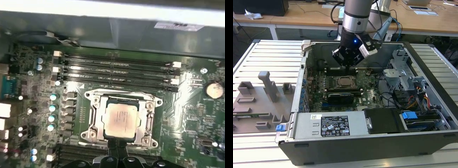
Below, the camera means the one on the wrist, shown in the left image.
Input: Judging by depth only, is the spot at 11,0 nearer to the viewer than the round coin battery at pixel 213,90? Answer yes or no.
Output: yes
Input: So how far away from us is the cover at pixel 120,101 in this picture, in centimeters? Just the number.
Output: 22.5
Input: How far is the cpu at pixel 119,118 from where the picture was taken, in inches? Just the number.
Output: 8.7
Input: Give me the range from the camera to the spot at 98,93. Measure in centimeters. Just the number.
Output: 22.8
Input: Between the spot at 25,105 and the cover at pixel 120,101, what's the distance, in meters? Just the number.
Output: 0.131
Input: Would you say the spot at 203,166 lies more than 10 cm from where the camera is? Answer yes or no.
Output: yes
